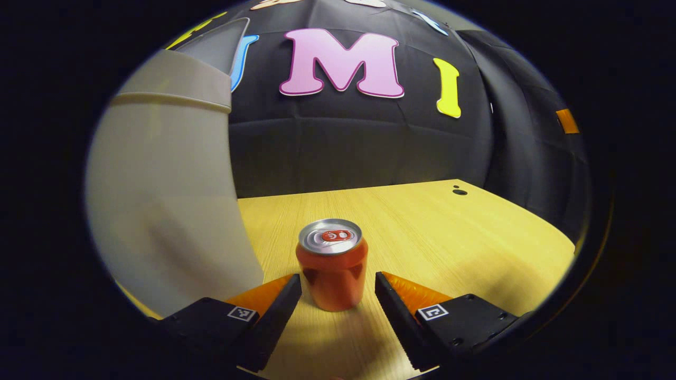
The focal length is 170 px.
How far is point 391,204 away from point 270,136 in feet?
1.289

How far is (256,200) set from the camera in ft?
1.616

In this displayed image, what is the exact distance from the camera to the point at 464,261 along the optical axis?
21.3 cm

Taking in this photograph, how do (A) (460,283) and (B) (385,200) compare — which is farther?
(B) (385,200)

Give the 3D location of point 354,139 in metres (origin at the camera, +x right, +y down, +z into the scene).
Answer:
(0.046, -0.182, 0.463)

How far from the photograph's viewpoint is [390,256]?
0.850ft

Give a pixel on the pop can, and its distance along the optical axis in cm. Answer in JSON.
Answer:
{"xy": [332, 264], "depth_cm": 12.6}

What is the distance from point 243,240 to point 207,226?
74mm

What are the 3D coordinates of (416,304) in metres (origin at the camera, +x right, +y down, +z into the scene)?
(0.050, 0.079, 0.077)

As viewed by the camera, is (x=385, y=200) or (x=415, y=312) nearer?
(x=415, y=312)

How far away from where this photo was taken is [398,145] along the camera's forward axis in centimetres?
49.7

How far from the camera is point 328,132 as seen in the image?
43.6cm

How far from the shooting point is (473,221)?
325 mm

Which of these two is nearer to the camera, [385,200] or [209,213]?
[209,213]

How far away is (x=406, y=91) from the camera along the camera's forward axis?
1.314 ft

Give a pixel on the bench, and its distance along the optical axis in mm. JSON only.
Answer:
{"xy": [449, 237], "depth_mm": 284}

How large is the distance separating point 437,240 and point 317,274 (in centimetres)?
26.3

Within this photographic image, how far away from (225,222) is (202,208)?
4.1cm

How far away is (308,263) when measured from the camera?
0.130 m
